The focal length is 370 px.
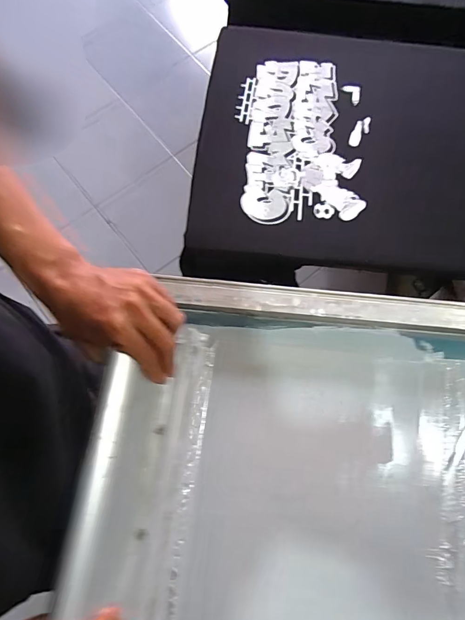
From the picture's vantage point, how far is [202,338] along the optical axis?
45.8 centimetres

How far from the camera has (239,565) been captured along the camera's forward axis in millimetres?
396

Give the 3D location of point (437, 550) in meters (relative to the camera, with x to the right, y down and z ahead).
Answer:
(0.231, 0.269, 0.369)

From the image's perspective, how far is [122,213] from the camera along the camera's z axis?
2.178 meters

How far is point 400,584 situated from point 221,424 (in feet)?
0.867

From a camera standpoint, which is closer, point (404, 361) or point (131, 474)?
point (131, 474)

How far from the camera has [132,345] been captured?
34.5cm

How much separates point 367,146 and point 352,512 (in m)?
0.506

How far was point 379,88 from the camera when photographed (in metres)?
0.567

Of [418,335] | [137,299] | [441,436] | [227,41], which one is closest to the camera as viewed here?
[137,299]

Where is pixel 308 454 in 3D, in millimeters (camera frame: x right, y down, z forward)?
(93, 170, 414)

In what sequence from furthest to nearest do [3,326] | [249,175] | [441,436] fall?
1. [249,175]
2. [441,436]
3. [3,326]

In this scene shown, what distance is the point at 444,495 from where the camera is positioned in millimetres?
385

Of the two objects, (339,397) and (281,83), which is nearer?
(339,397)

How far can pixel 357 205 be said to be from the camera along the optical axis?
0.516 metres

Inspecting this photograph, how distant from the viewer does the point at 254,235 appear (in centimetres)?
52.2

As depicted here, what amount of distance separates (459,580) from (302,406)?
0.256 m

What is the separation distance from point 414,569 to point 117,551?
0.309 meters

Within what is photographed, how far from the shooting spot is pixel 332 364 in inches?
17.67

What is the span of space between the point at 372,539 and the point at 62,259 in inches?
16.93

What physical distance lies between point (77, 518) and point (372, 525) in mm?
298

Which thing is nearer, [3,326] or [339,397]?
[3,326]

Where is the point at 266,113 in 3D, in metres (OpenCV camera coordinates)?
(0.060, -0.298, 0.584)
